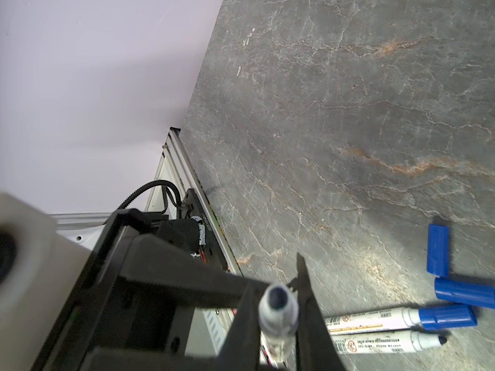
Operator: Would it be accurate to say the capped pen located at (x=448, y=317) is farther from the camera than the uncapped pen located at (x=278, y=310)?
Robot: yes
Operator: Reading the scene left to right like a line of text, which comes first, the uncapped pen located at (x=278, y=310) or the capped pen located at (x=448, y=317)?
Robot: the uncapped pen
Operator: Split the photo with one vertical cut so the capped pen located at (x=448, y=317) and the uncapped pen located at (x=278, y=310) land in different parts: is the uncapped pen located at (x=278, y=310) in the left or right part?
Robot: left
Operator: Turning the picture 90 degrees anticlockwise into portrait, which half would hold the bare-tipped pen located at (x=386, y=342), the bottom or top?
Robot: top
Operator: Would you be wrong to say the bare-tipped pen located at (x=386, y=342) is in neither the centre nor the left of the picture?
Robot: no
